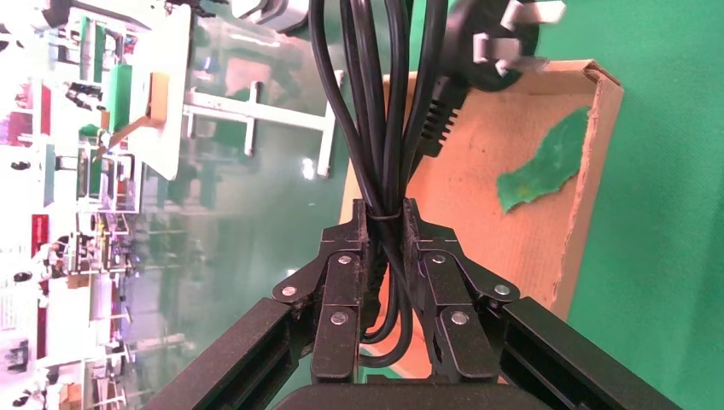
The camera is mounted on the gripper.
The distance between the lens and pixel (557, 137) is 31.4 centimeters.
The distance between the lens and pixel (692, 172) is 25.1 centimeters.
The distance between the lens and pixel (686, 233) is 25.4 centimeters.
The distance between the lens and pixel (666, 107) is 26.1 centimeters.
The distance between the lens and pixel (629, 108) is 27.7 centimeters.
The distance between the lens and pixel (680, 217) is 25.6 centimeters.
